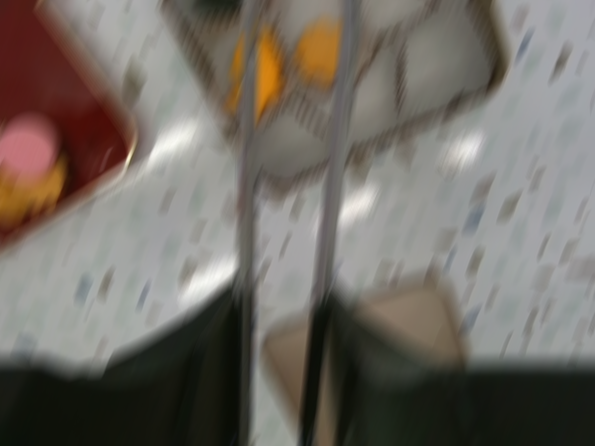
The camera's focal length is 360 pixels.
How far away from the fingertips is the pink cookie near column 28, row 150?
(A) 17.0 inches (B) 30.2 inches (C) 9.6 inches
(C)
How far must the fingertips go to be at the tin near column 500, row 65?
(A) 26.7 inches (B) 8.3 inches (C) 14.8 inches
(B)
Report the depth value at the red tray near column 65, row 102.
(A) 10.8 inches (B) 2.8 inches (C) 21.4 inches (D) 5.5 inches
(A)
